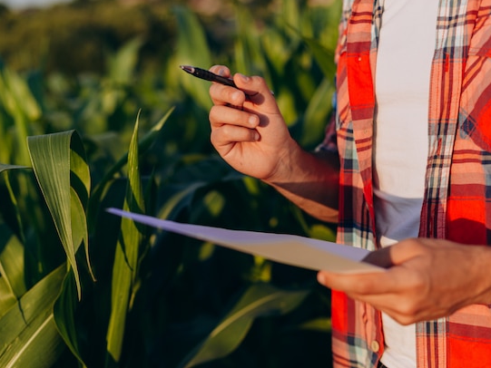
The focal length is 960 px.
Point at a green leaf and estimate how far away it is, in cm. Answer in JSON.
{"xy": [126, 256], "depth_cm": 107.9}
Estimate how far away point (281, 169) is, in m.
1.120
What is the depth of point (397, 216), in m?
1.087
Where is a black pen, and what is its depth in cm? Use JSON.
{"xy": [208, 75], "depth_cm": 98.5}
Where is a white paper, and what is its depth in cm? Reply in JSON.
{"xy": [270, 244], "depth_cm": 77.5}
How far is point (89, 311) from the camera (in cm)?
113.3
